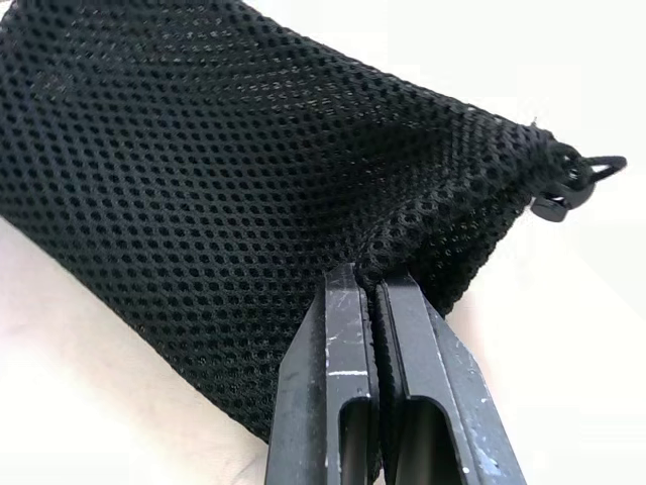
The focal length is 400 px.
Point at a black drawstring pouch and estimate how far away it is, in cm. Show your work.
Position in the image: (198, 157)
Edges: (193, 385), (330, 50)
Apparent span = sqrt((330 - 193)^2 + (385 - 50)^2) = 362 px
Physical span: about 9.9 cm
Depth = focal length * physical span / apparent span = 400 * 9.9 / 362 = 10.9 cm
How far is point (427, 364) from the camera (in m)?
0.060
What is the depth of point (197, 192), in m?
0.110
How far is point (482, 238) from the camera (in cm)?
8.6
